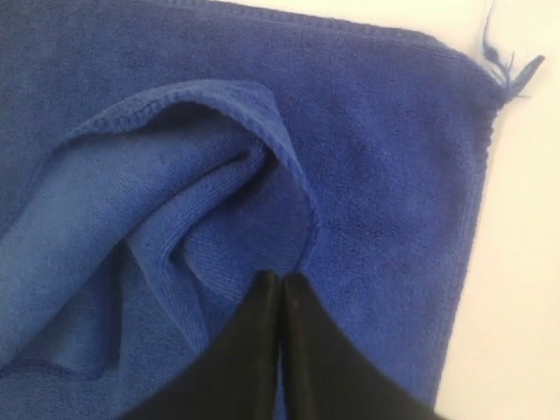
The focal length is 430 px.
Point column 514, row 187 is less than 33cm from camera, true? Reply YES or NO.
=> YES.
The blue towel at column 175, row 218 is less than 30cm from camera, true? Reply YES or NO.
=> YES.
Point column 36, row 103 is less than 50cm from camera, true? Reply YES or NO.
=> YES.
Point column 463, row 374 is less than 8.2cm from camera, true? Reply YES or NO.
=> NO.
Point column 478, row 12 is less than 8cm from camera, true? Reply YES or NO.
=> NO.
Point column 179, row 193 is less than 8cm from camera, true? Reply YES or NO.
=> NO.
